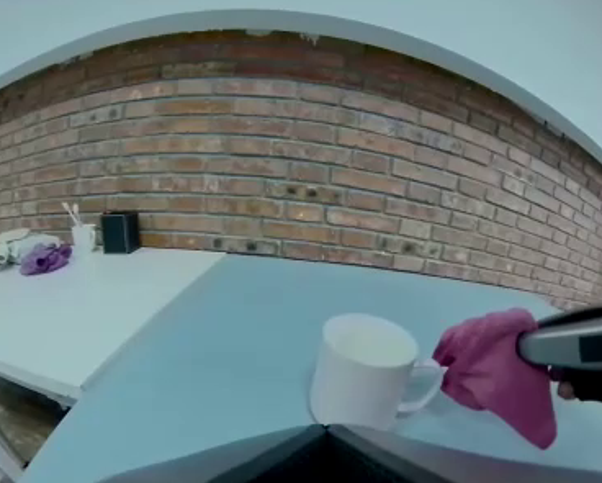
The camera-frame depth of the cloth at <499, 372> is 15cm.
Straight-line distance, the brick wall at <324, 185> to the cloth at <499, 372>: 62cm.
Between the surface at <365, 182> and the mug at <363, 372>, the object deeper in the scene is the surface at <365, 182>.
